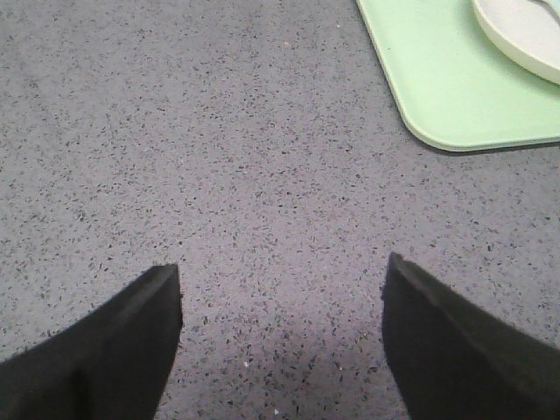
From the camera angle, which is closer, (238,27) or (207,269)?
(207,269)

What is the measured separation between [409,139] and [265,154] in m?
0.103

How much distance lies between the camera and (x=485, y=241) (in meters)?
0.261

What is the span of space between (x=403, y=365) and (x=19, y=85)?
0.350m

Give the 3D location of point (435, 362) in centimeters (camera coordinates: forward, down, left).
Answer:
(8.7, 3.4, -3.1)

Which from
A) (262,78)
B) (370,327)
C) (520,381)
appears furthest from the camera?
(262,78)

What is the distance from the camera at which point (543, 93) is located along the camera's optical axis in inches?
12.88

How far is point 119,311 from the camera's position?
8.6 centimetres

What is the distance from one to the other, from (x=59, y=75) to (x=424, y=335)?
34.4cm

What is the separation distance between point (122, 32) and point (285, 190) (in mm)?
214

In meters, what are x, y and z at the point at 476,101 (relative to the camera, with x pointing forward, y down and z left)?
(0.323, -0.066, -0.146)

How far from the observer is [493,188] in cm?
28.2

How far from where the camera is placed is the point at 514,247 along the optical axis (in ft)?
0.848

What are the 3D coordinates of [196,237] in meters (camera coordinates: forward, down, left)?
(0.261, 0.029, 0.051)

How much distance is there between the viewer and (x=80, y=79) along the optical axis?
33.8 centimetres

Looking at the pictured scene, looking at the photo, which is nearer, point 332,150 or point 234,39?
point 332,150

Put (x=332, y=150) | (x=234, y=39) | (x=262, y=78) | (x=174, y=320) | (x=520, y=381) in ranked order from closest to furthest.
(x=520, y=381)
(x=174, y=320)
(x=332, y=150)
(x=262, y=78)
(x=234, y=39)

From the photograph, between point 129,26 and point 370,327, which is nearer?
point 370,327

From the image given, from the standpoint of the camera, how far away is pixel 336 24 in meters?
0.379

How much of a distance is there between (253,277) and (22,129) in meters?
0.202

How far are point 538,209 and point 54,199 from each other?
30.7cm

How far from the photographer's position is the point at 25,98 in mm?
326

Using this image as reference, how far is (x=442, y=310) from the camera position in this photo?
0.279 ft
